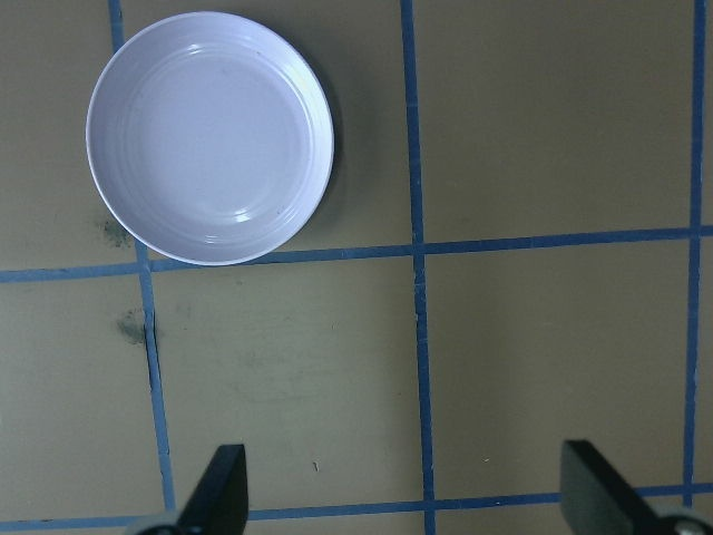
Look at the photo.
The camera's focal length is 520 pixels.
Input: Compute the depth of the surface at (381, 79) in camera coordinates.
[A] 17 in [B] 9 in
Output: A
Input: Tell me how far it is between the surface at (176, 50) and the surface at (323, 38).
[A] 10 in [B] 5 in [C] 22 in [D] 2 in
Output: B
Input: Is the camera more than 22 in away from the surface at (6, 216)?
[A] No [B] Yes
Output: A
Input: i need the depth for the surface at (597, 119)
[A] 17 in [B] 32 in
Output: A
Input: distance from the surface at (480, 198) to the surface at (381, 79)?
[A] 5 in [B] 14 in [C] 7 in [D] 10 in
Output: A
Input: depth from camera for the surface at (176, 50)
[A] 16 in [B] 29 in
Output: A
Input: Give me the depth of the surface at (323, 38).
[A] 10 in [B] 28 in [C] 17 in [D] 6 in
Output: C
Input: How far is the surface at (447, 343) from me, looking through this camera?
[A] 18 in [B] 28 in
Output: A
